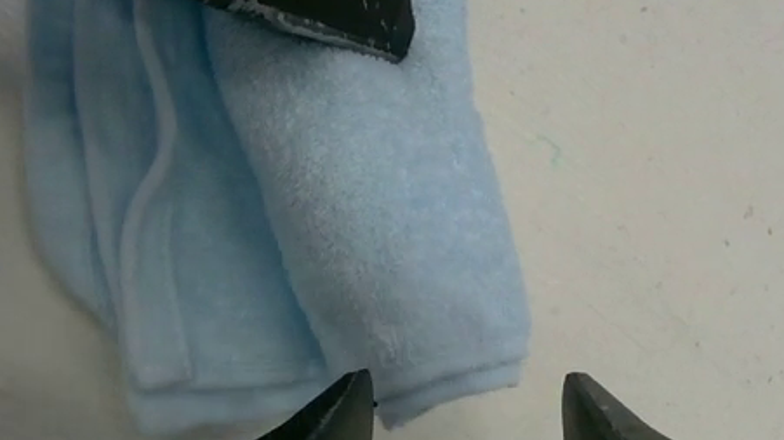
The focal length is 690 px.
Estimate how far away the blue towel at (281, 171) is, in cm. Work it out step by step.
True size ≈ 13.3 cm
Edge pixels: (31, 213), (484, 138)
Size in the image = √((484 - 31)² + (213 - 138)²) = 459 px
Depth = focal length × true size / size in the image = 690 × 13.3 / 459 = 20.0 cm
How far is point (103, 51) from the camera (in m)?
0.196
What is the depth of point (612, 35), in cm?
28.2
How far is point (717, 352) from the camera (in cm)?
30.0
